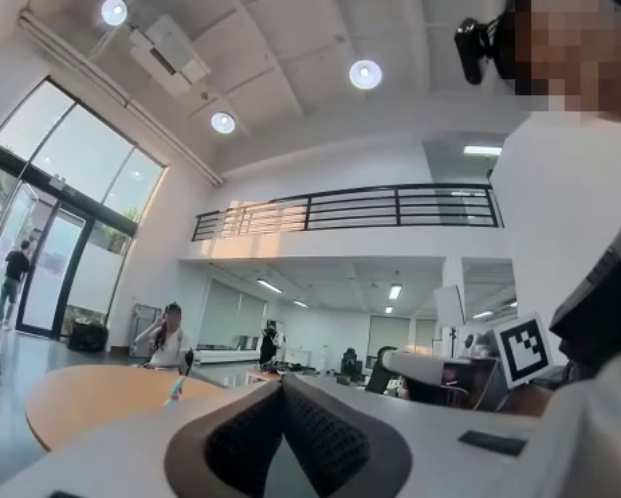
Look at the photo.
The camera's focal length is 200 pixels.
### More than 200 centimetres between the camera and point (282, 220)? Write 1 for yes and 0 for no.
1

